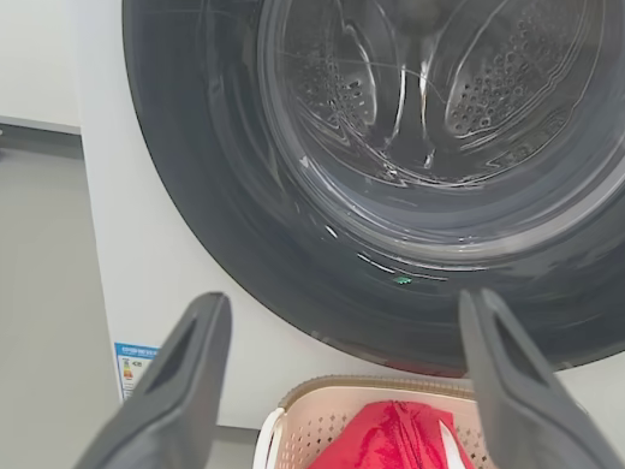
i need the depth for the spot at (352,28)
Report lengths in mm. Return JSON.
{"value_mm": 481}
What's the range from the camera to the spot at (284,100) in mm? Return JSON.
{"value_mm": 497}
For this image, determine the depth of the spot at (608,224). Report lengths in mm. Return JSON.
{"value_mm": 452}
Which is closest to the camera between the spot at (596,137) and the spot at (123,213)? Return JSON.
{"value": "spot at (596,137)"}
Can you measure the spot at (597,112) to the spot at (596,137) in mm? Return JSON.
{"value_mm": 20}
